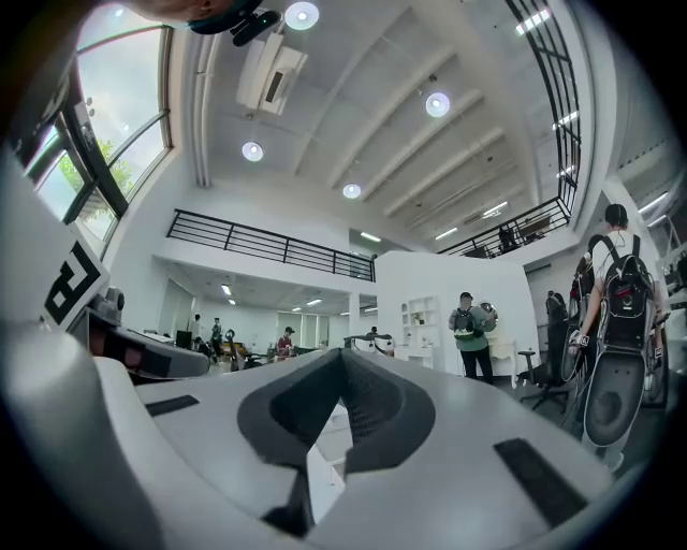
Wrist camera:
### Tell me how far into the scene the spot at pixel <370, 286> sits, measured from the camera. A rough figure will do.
Somewhere near 206 inches.

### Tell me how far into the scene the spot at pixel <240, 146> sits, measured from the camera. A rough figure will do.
Somewhere near 143 inches.

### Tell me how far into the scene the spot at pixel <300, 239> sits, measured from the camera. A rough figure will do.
Somewhere near 183 inches.

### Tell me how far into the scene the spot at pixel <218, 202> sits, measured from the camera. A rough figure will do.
Somewhere near 138 inches.

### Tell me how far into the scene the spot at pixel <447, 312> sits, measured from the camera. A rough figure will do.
Somewhere near 122 inches.

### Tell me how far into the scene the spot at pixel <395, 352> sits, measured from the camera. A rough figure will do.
Somewhere near 135 inches.

